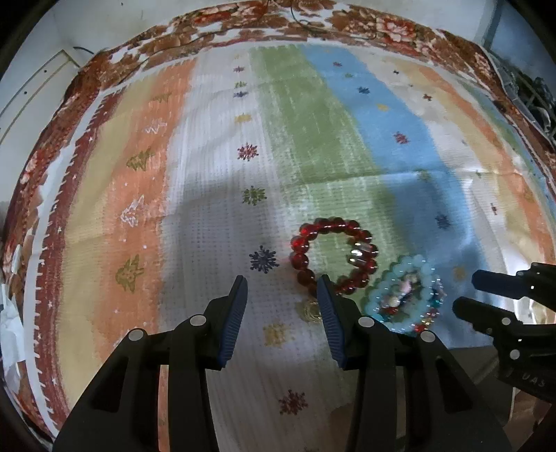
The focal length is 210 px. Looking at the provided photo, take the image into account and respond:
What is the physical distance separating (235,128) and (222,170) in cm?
6.5

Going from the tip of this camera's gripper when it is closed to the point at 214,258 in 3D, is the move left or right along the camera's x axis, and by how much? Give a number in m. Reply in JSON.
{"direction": "left", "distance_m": 0.054}

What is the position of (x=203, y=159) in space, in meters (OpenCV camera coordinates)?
(-0.083, -0.075, 0.208)

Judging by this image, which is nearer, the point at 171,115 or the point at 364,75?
the point at 171,115

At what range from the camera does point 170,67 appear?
1.058 feet

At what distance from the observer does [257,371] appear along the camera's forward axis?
13.1 centimetres

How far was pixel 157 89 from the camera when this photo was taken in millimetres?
283

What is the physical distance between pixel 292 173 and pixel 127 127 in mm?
279

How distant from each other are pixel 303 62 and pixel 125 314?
1.506 feet

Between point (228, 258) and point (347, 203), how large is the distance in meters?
0.115

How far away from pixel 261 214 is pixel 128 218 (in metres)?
0.142

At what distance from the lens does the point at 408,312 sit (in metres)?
0.146

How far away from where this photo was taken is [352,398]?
4.86 inches

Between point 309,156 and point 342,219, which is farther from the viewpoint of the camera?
point 309,156

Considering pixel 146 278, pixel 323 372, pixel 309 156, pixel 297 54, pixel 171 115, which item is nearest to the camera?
pixel 323 372

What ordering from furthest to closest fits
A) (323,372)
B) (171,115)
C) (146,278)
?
1. (171,115)
2. (146,278)
3. (323,372)

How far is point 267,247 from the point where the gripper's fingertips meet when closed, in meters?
0.047

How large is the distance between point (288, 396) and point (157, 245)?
16.7cm

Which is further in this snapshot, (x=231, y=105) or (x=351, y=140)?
(x=231, y=105)

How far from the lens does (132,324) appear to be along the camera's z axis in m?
0.139

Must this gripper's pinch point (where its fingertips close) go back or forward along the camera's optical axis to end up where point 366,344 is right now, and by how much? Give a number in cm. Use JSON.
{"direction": "back", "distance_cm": 6.3}

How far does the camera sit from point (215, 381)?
0.409ft

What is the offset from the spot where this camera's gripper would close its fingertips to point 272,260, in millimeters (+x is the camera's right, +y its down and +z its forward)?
(-7, -10, 37)

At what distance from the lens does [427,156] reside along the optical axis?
0.214 metres

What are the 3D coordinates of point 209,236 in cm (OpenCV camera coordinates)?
(-6.1, 0.6, 17.4)

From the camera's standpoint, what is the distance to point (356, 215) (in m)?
0.184

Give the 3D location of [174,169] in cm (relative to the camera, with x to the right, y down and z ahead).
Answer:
(-11.5, -6.5, 20.3)
